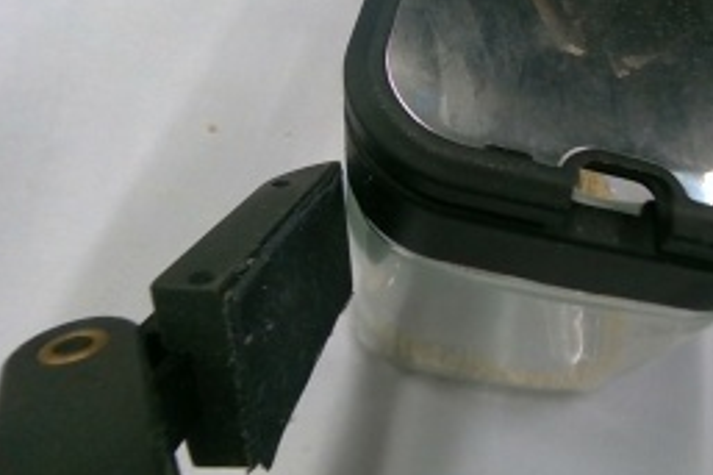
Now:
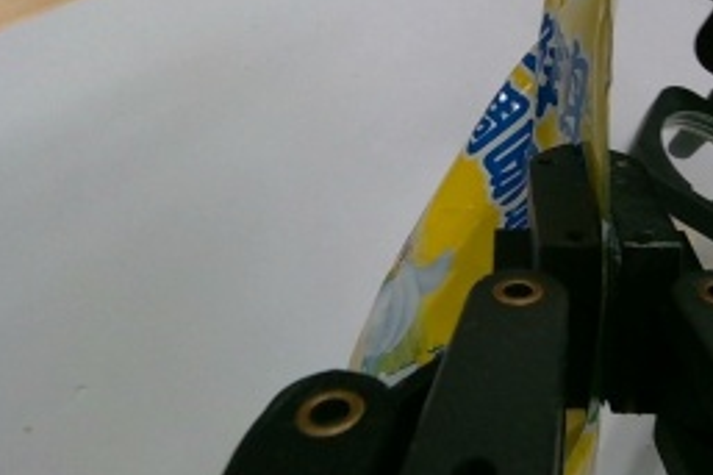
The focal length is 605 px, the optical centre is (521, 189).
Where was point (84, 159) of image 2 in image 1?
out of view
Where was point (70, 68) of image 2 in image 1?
out of view
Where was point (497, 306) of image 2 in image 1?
on the gripper
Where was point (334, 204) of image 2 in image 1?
out of view
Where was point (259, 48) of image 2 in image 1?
out of view
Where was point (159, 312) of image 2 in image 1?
out of view
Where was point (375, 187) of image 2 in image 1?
out of view
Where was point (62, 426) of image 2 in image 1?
out of view
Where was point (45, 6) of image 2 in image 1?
out of view
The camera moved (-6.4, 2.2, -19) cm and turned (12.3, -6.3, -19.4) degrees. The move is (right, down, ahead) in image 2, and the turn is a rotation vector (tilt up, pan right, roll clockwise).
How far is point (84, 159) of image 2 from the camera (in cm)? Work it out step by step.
Match in image 1: out of view, so can't triangulate
Depth ≈ 26.5 cm
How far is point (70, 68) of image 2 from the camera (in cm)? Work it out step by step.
Match in image 1: out of view, so can't triangulate
Depth ≈ 28.9 cm
